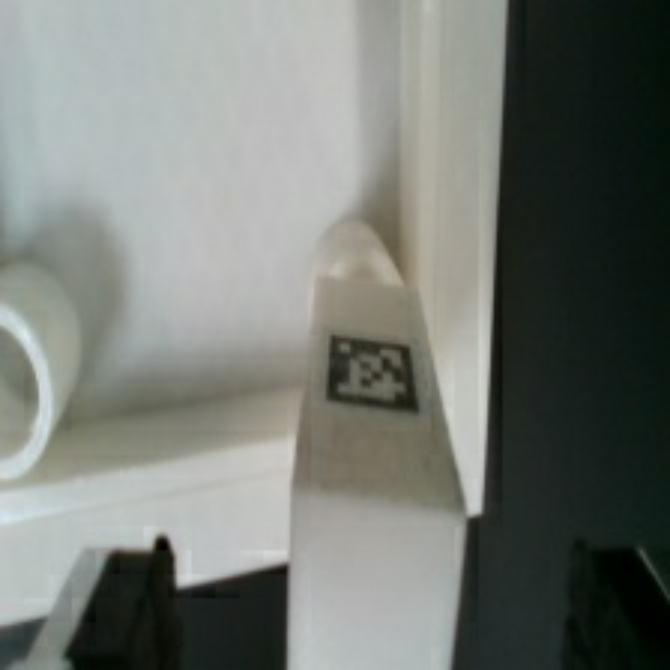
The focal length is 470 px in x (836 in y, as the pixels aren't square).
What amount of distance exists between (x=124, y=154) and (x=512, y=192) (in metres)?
0.143

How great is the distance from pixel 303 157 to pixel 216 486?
7.1 cm

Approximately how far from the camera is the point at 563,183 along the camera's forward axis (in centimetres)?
18.9

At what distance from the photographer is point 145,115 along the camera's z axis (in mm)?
158

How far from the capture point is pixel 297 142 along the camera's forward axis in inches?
6.58

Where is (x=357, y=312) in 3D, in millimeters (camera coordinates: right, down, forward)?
(5, -3, 126)

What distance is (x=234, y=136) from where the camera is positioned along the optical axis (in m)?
0.163

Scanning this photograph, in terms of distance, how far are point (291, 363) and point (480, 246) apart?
0.073m

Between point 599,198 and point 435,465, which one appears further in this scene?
point 599,198

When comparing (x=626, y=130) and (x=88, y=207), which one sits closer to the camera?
(x=88, y=207)

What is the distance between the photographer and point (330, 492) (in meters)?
0.083

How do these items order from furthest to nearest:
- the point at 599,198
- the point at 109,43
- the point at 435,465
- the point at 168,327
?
1. the point at 599,198
2. the point at 168,327
3. the point at 109,43
4. the point at 435,465

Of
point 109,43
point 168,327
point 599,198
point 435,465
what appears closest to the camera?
point 435,465

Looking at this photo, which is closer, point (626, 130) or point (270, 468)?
point (270, 468)

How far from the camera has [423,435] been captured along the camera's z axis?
0.314 ft

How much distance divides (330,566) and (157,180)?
111mm

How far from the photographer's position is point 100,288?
166 mm

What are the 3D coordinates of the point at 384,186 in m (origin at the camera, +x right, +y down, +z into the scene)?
(0.016, -0.030, 0.175)

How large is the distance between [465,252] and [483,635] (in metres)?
0.122

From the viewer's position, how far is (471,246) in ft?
0.517

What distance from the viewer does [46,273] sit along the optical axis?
0.159 m

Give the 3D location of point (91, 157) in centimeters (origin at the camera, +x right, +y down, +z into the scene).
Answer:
(-8.3, -3.2, 15.8)

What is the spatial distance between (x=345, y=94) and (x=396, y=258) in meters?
0.039
